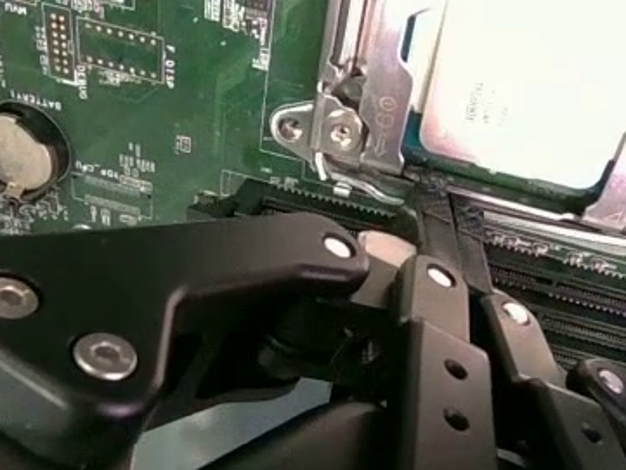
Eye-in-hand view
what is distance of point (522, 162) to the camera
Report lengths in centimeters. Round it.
approximately 14 centimeters
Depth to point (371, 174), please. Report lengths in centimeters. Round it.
approximately 15 centimeters
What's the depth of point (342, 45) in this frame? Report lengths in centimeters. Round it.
approximately 14 centimeters
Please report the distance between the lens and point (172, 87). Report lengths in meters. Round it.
approximately 0.16 meters
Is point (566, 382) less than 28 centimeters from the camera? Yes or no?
yes
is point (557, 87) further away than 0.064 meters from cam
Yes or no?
yes
